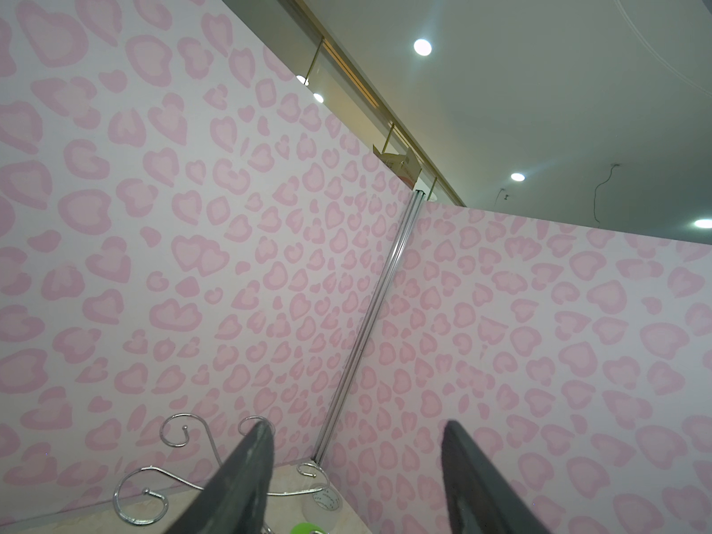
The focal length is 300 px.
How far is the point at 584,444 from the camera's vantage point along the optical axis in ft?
2.167

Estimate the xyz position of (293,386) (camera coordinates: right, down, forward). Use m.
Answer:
(-0.192, 0.338, 0.905)

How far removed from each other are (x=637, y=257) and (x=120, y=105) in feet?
3.566

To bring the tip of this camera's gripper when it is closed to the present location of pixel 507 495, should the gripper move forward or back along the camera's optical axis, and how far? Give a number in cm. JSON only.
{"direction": "back", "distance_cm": 3.0}

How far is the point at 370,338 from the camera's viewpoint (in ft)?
3.496

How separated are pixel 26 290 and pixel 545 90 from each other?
237.1 centimetres

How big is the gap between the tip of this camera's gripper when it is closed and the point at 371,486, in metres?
1.009

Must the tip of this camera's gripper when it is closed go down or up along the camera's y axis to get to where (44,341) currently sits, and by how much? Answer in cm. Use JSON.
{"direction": "down", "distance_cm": 6.5}

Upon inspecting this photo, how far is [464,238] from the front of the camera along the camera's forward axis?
0.958 meters

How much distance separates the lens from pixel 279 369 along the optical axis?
0.857m

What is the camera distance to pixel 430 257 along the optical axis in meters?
1.009

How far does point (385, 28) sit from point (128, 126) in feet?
6.377

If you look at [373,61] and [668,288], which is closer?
[668,288]

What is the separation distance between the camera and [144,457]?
2.131 feet

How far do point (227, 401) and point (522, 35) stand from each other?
80.97 inches

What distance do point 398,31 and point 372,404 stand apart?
6.707 ft

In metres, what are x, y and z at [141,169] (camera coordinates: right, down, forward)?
(-0.388, -0.164, 0.538)

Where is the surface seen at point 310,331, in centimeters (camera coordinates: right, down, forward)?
(-13.9, 18.3, 90.7)

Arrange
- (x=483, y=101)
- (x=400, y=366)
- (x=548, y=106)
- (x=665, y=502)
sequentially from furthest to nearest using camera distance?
(x=483, y=101)
(x=548, y=106)
(x=400, y=366)
(x=665, y=502)

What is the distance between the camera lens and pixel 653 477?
1.926ft

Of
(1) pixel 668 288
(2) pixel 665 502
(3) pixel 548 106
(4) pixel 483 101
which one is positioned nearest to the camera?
(2) pixel 665 502

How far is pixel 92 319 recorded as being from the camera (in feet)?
1.752

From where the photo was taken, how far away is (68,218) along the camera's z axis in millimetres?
484

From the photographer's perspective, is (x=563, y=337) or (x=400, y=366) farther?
(x=400, y=366)

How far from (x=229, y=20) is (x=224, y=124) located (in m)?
0.179

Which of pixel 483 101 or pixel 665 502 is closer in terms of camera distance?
pixel 665 502

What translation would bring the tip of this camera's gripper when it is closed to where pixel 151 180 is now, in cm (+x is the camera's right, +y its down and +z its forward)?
(-37.8, -20.2, 45.8)
